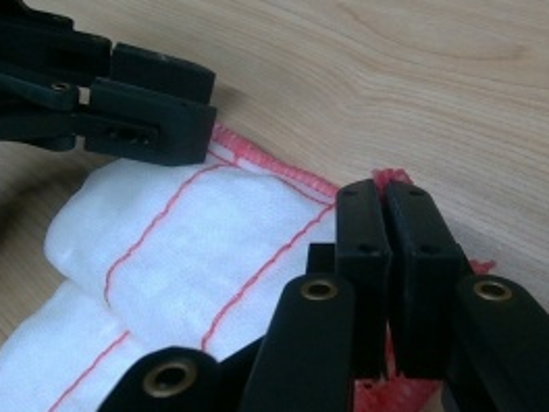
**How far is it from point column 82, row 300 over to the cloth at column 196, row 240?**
About 2.5 inches

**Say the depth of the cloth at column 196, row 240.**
About 5.5 inches

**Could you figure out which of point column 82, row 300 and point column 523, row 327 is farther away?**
Point column 82, row 300

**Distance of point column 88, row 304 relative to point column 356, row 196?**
About 4.8 inches

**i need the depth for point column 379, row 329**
About 3.0 inches

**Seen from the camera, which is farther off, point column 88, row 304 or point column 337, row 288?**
Point column 88, row 304

